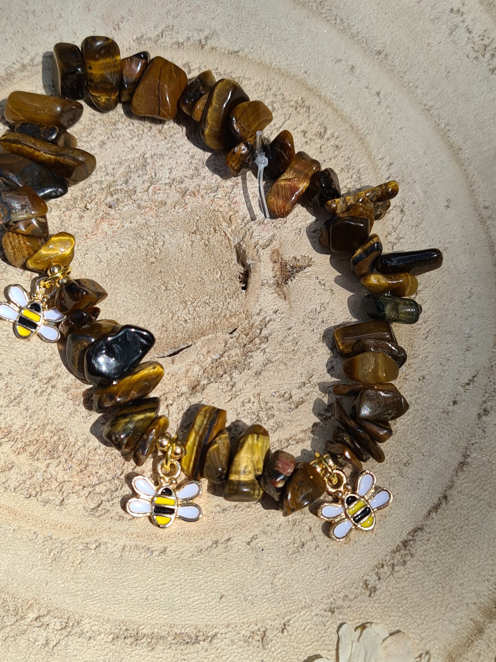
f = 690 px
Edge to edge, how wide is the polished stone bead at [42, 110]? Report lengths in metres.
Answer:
I'd put it at 0.006 m.
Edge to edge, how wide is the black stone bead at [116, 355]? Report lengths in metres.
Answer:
I'd put it at 0.008 m.
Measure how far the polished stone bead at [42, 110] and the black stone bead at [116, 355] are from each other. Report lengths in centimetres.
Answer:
~5.3 cm
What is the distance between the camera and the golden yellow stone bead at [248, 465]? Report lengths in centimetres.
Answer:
It's roughly 12.9 cm from the lens.
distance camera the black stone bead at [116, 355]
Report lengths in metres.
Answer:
Somewhere near 0.132 m.
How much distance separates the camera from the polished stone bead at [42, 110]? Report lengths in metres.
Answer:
0.140 m or so.
